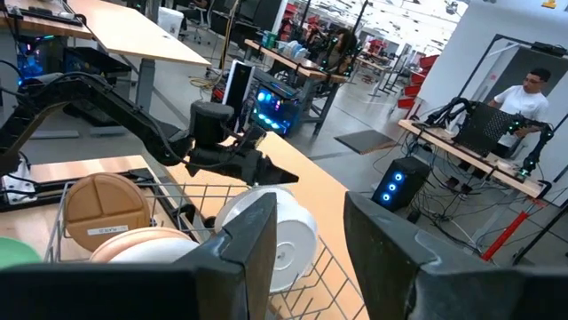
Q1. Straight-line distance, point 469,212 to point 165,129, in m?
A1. About 3.292 m apart.

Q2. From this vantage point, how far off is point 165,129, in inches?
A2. Depth: 21.6 in.

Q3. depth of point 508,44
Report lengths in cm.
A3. Looks like 323.7 cm.

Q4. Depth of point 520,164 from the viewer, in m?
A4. The camera is 2.552 m from point 520,164.

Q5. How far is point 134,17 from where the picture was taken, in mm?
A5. The camera is 2669 mm from point 134,17.

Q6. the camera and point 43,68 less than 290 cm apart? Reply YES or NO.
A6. YES

